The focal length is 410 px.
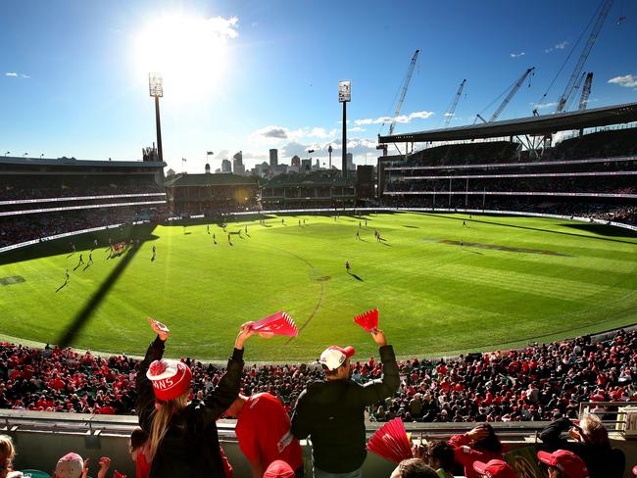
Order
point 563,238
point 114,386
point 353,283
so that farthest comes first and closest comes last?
point 563,238, point 353,283, point 114,386

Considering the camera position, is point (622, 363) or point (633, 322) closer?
point (622, 363)

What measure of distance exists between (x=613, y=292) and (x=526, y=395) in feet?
64.6

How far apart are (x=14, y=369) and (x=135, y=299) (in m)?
13.2

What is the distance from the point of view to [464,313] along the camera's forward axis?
23.3m

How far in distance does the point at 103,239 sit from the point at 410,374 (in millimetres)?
53754

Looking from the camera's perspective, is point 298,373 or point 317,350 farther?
point 317,350

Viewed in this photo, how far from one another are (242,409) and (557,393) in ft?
40.1

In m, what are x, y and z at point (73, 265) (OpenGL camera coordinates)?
(-23.32, -2.57, -38.69)

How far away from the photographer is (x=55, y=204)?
68.1 metres

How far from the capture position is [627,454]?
5.26 m

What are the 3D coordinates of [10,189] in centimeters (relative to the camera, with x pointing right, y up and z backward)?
(-4857, 780, -6394)

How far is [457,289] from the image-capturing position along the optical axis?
2788 centimetres

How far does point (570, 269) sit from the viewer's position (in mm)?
32281

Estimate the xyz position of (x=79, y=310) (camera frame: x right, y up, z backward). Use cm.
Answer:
(-1517, -452, -2580)

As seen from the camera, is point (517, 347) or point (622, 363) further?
point (517, 347)

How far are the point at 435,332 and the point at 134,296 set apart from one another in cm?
2026

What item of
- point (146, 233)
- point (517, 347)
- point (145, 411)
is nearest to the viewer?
point (145, 411)

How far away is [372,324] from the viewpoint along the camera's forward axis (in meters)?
4.18

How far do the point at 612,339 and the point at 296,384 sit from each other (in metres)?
14.5

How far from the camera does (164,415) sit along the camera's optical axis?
321 cm

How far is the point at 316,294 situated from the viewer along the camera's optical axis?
91.2ft

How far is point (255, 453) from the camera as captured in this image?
3592mm
